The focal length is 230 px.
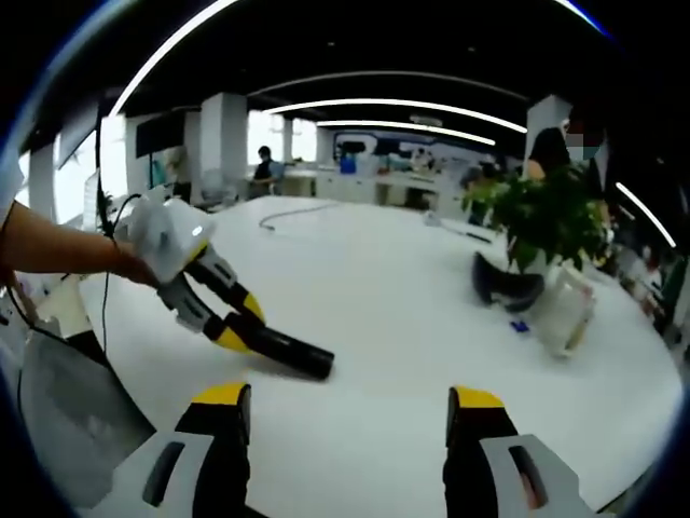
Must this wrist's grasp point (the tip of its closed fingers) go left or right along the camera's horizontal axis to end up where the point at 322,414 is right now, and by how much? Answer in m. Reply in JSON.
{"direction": "left", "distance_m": 0.037}

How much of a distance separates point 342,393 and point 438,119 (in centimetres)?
536.2

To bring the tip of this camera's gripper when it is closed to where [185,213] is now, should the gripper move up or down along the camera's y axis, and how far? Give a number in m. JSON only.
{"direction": "up", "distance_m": 0.111}

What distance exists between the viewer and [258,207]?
102.2cm

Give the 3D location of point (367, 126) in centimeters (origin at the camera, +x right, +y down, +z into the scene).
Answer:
(48.1, -347.5, 444.5)

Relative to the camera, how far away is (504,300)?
38.9cm

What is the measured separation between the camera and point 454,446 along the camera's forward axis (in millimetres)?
63

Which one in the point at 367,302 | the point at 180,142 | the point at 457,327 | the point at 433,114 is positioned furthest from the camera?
the point at 433,114

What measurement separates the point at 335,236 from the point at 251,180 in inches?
96.41

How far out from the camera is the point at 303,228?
2.450ft

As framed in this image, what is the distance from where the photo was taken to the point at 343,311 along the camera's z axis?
37.6 cm

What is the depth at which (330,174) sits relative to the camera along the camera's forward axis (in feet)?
8.65

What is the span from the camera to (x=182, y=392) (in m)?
0.20

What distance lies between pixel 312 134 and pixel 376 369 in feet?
18.67

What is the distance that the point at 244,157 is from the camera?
11.212 feet

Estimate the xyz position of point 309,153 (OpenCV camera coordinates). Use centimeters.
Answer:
(-86.8, -294.9, 485.2)

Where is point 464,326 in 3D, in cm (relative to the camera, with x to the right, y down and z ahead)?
(20.2, 8.4, 34.9)

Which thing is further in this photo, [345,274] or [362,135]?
[362,135]

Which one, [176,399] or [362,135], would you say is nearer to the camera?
[176,399]

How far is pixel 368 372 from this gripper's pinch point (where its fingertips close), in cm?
15.7

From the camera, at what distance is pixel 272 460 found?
0.16 metres

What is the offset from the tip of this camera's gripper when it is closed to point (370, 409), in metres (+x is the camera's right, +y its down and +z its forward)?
(0.015, 0.092, 0.096)

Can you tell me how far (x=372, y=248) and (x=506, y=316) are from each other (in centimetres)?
38.2

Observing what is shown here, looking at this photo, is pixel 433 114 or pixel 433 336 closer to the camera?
pixel 433 336

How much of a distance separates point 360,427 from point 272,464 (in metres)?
0.10

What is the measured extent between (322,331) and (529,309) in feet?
1.47

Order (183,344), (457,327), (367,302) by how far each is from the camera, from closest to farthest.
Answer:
(183,344)
(457,327)
(367,302)
